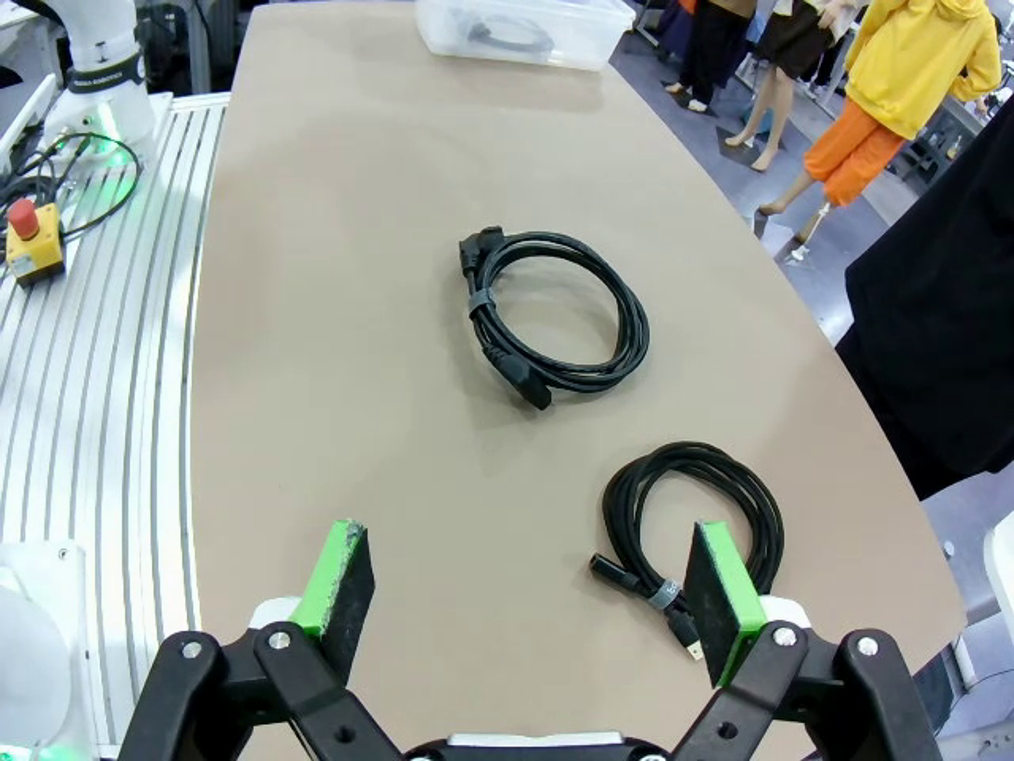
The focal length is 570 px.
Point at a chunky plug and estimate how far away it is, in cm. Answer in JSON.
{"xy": [520, 378], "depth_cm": 38.8}
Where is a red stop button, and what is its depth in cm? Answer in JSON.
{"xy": [35, 238], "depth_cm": 50.9}
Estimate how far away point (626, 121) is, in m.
0.732
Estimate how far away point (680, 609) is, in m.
0.336
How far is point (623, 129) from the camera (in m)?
0.714
